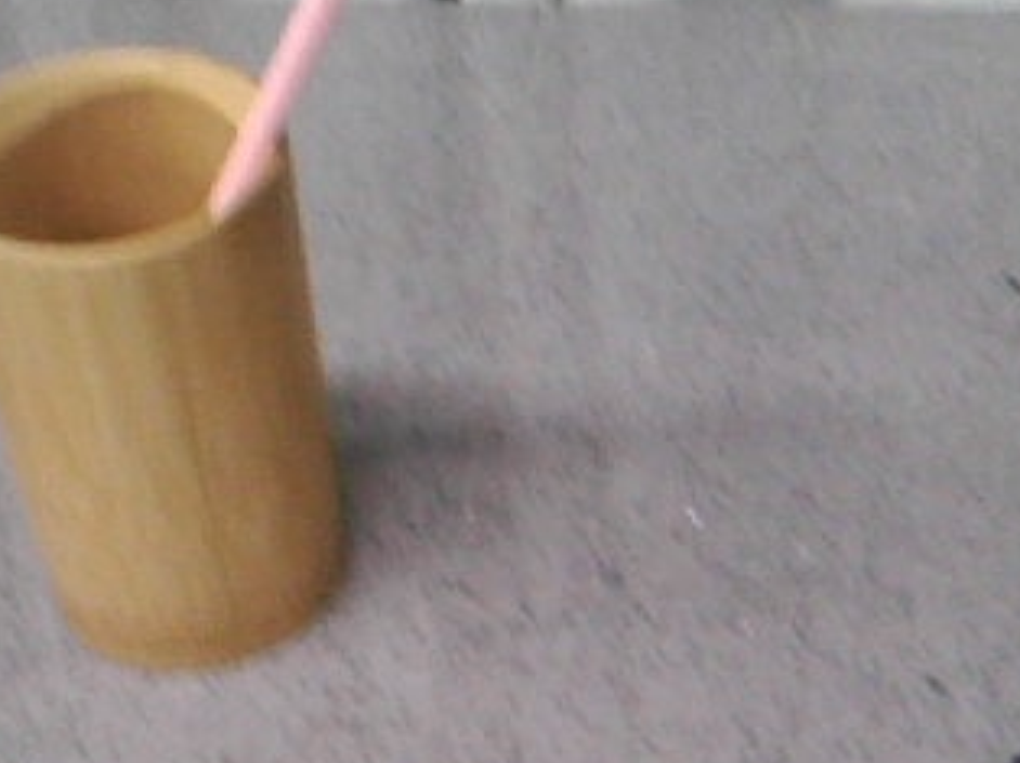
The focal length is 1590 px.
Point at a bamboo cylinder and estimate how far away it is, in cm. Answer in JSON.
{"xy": [141, 329], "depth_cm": 32.5}
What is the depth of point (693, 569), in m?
0.42
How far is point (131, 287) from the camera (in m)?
0.32
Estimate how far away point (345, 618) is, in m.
0.41
